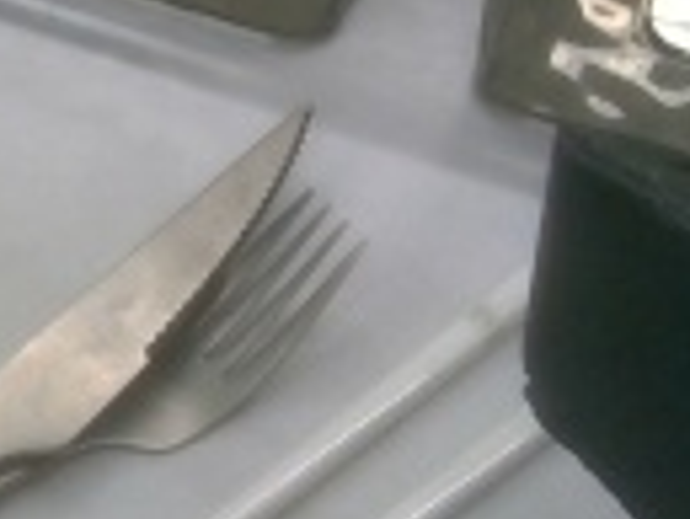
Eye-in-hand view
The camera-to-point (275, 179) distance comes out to 25.9 centimeters.
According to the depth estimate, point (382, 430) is 24.0 centimeters from the camera.
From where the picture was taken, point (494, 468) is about 23.7 centimeters away.
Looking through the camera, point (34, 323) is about 24.9 centimeters away.
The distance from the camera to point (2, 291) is 25.3 centimeters.
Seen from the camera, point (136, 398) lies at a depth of 23.8 centimeters.
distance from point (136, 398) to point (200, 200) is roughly 4.4 centimeters
